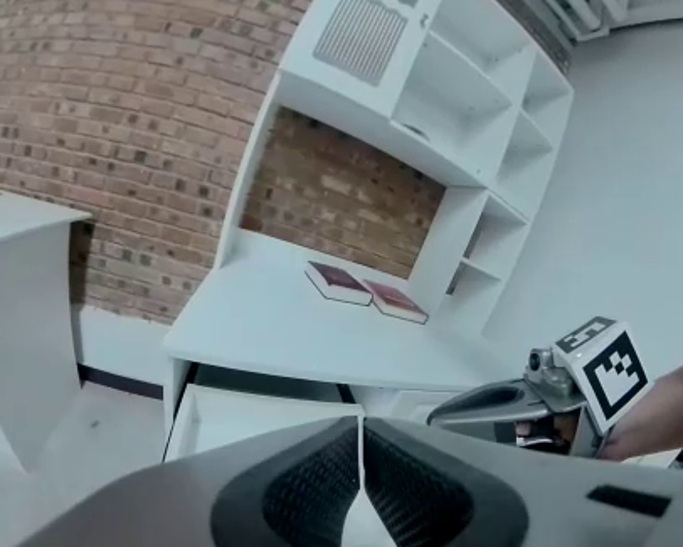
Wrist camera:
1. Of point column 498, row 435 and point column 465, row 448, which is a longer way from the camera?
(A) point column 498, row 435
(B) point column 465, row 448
(A) point column 498, row 435
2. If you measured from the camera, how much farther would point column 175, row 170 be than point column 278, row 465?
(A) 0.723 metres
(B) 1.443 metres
(A) 0.723 metres
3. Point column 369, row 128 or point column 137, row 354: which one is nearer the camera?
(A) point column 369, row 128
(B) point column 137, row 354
(A) point column 369, row 128
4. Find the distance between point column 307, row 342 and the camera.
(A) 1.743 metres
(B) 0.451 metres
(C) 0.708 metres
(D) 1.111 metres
(B) 0.451 metres
